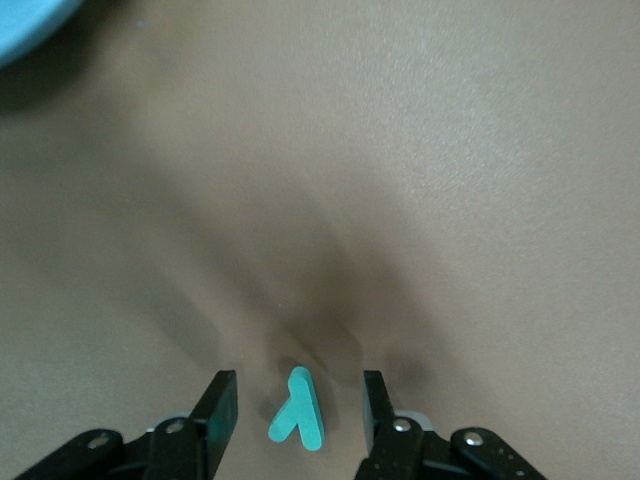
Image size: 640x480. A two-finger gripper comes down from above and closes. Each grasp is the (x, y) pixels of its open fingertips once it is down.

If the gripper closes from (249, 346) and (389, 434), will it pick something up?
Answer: No

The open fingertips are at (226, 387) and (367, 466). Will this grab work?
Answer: Yes

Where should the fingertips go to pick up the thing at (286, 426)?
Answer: [[263, 332], [345, 473]]

